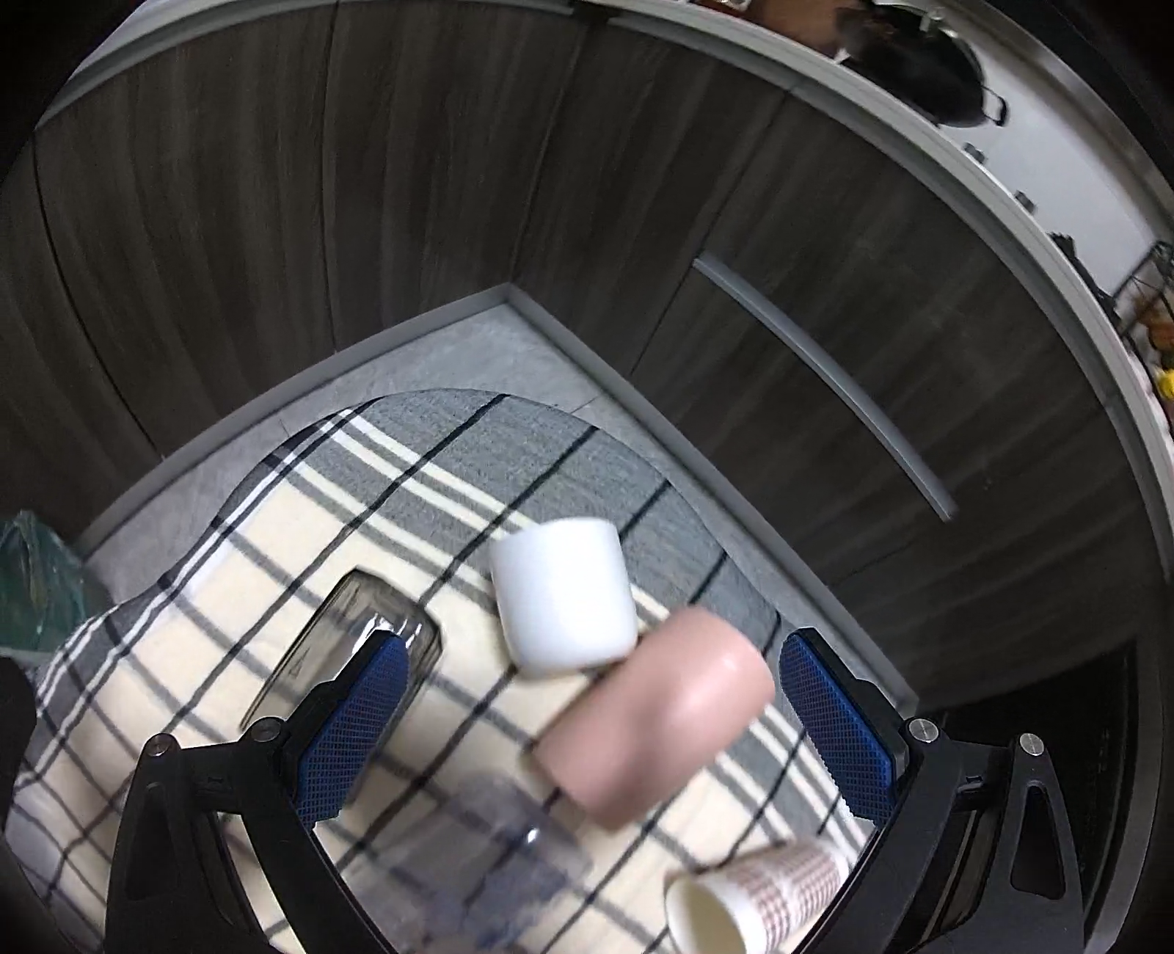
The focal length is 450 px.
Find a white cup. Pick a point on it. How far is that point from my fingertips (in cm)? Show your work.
Where the fingertips would meet: pixel (597, 628), depth ≈ 12.9 cm
White cup: pixel (562, 595), depth ≈ 18.9 cm
Ahead = object depth - fingertip depth = 18.9 - 12.9 = 6.0 cm
Right of the fingertips ≈ -1.4 cm
Down from the fingertips ≈ 0.2 cm
Distance = √(ahead² + right² + down²) = √(6.0² + (-1.4)² + 0.2²) = 6.2 cm
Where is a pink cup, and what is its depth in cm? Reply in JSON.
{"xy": [657, 716], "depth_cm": 17.5}
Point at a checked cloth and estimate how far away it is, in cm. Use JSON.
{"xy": [221, 588], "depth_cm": 18.6}
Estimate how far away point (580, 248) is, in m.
0.768
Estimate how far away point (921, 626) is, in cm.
67.3
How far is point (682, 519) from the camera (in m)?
0.302
